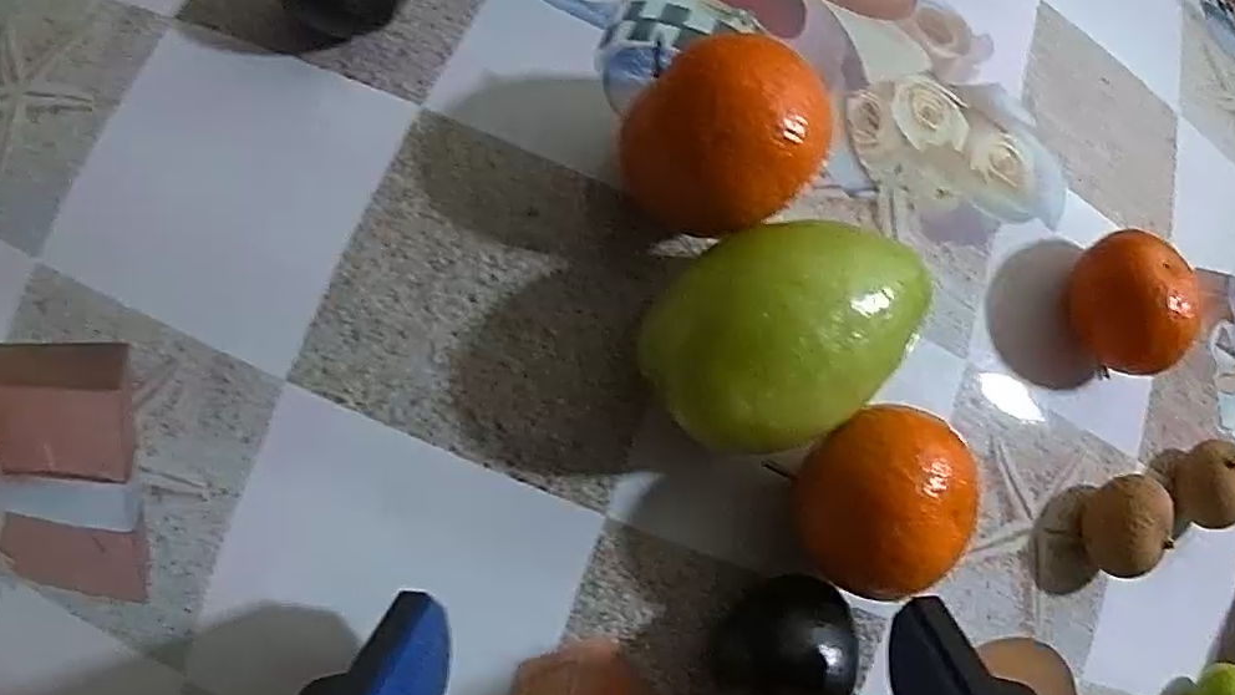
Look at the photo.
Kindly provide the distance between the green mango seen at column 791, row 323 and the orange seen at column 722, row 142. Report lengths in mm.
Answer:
approximately 32 millimeters
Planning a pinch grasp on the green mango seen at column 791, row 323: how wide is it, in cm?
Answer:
approximately 5 centimeters
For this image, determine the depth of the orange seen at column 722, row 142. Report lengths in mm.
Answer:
approximately 122 millimeters
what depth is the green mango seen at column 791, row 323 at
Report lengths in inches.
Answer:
approximately 5 inches
